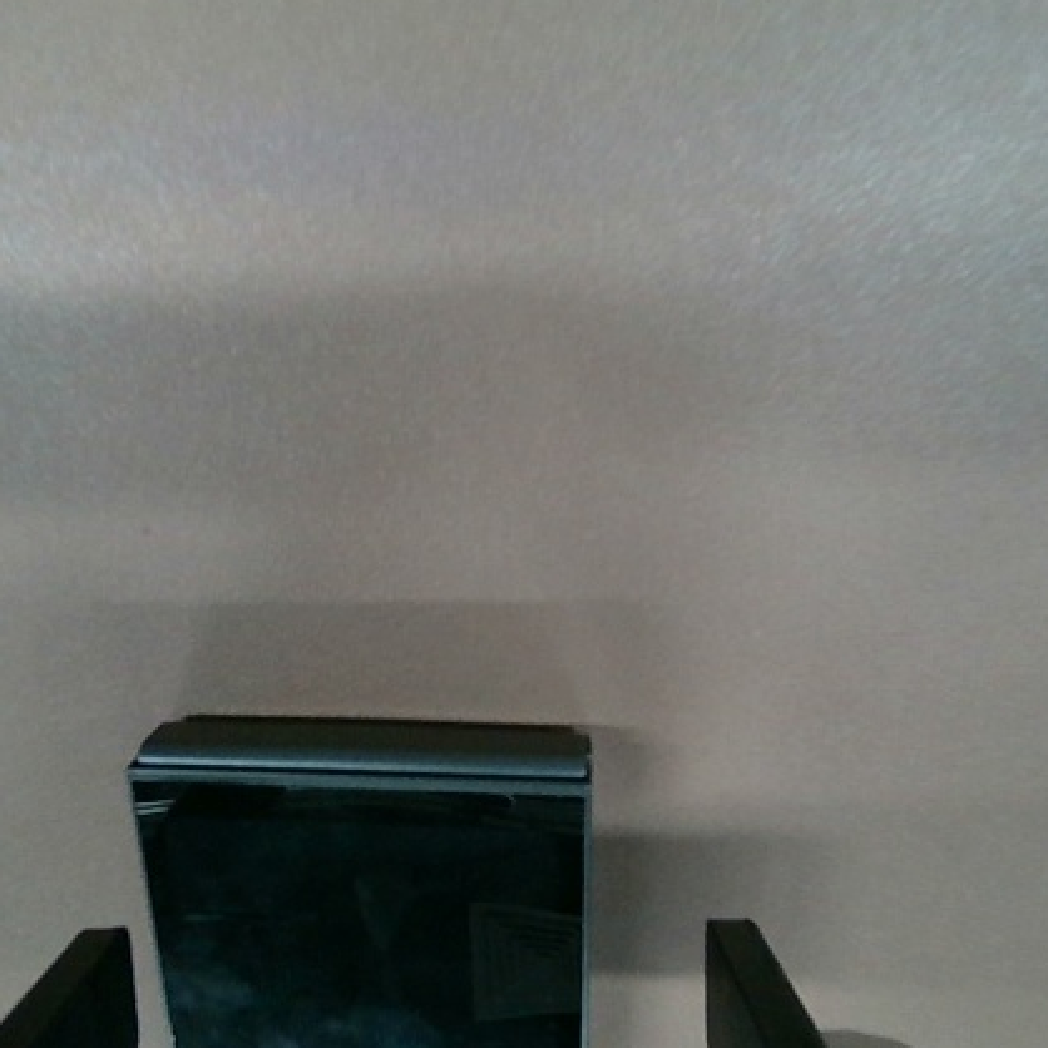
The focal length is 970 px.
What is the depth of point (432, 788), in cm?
14.3
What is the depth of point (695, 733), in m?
0.154
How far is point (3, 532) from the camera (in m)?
0.156
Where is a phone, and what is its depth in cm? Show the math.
Location: (369, 886)
Endpoints: (158, 947), (584, 954)
Apparent size = sqrt((584 - 158)^2 + (954 - 947)^2) = 426 px
Actual size ≈ 6.8 cm
Distance from the camera = focal length * actual size / apparent size = 970 * 6.8 / 426 = 15.5 cm
